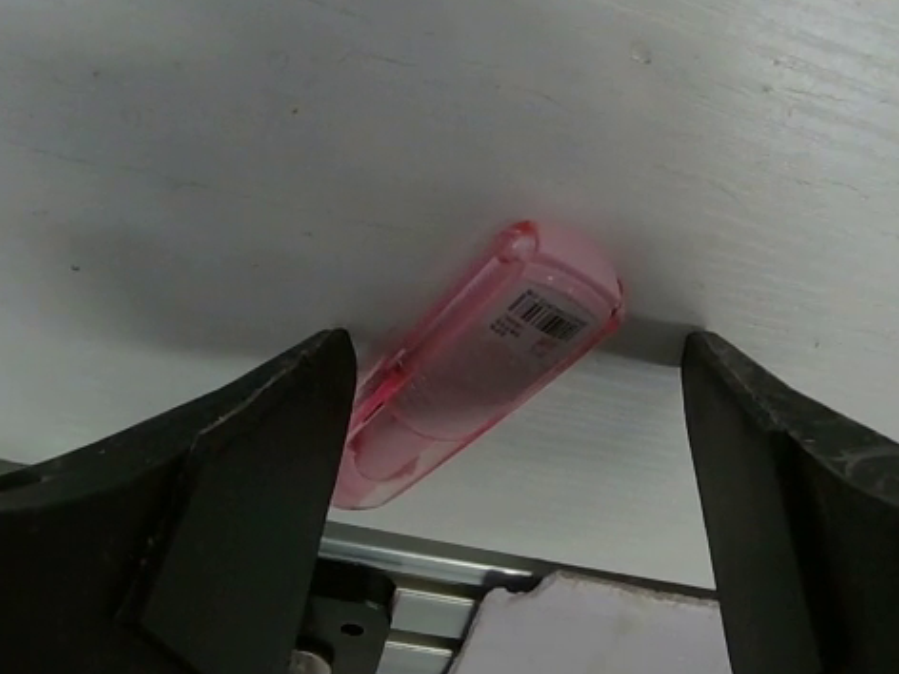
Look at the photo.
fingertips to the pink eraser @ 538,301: 2.7 centimeters
